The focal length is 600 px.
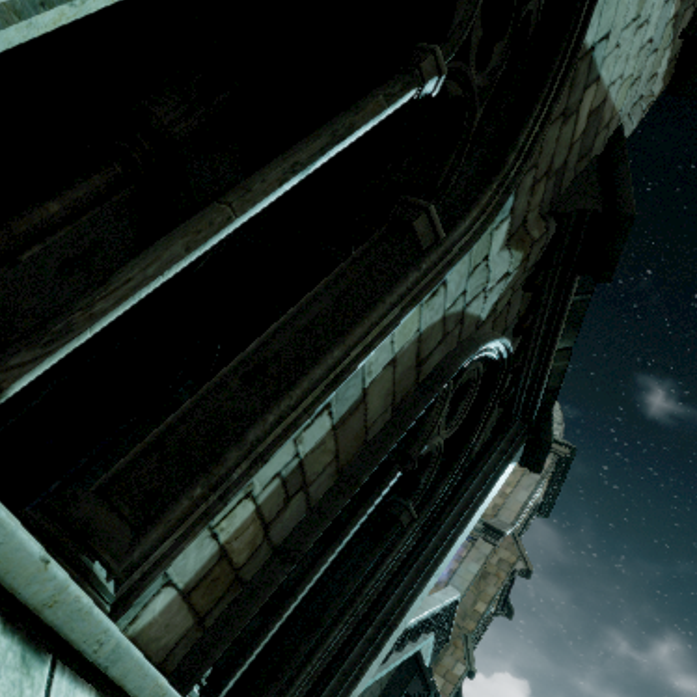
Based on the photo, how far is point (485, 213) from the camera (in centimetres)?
405

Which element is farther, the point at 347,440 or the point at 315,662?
the point at 315,662

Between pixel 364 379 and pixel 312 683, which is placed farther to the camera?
pixel 312 683

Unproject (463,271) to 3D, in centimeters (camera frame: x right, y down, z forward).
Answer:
(80, -50, 443)

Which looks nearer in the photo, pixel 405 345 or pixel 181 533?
pixel 181 533

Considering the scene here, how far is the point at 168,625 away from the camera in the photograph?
285 cm

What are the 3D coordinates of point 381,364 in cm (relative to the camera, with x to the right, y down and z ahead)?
(20, 13, 386)

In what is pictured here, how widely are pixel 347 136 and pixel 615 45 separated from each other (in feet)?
11.9

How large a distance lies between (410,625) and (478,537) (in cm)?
1284

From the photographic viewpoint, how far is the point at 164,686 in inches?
103

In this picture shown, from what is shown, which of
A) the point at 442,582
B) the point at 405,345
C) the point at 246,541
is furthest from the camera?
the point at 442,582

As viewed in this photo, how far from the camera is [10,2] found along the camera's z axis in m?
1.44

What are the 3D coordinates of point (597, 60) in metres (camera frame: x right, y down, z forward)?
(1.85, -2.09, 5.05)

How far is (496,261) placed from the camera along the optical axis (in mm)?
4893

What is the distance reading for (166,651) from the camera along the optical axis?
2925mm

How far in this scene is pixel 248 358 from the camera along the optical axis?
2.90 metres

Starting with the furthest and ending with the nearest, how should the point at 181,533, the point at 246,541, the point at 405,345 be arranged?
1. the point at 405,345
2. the point at 246,541
3. the point at 181,533

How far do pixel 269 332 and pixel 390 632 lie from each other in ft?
13.4

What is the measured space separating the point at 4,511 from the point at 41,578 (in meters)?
0.31

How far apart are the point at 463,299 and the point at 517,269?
0.87 m

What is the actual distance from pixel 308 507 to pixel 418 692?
11194 millimetres

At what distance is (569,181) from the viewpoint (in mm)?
5786

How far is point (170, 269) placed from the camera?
2.16 meters
